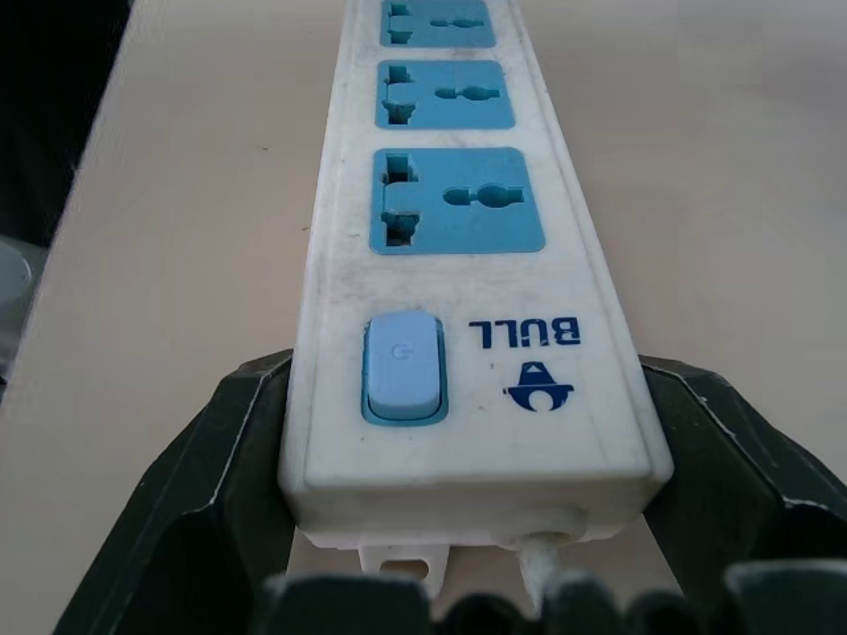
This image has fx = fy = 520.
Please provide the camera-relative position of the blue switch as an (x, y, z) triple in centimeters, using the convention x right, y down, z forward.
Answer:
[-0.2, 0.9, 7.5]
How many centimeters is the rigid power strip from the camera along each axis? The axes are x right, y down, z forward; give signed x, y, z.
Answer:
[0.8, 1.3, 7.5]
